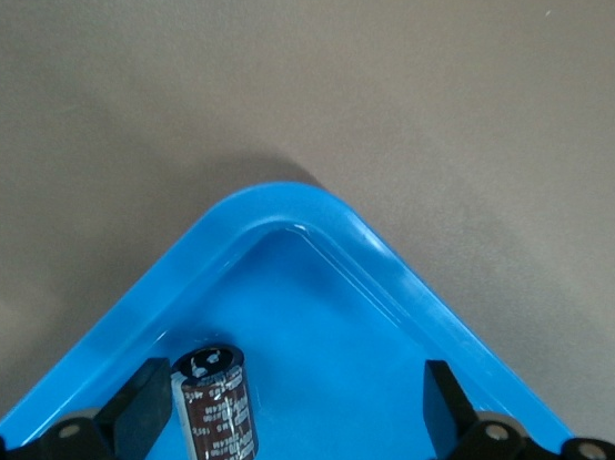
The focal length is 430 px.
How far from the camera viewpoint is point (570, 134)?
0.573 ft

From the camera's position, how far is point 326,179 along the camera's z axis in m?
0.175

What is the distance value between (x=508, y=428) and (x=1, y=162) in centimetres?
19.4

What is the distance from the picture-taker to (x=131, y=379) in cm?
13.6

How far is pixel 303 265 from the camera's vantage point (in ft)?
0.600

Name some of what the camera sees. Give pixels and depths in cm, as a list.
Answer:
- tray (275, 200): 14.4 cm

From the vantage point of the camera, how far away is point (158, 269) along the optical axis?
148 mm

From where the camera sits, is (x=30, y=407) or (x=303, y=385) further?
(x=303, y=385)

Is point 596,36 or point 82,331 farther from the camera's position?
point 82,331

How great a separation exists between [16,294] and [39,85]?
0.086 meters

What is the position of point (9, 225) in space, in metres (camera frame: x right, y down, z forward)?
(-0.119, -0.002, 0.175)

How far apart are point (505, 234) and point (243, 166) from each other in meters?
0.116

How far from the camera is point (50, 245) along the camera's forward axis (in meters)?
0.178

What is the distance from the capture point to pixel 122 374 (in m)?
0.182

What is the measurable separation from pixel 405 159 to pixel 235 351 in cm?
10.8

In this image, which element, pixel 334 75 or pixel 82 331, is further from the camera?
pixel 82 331

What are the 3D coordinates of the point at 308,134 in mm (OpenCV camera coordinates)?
(0, -38, 171)

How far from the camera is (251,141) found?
170mm
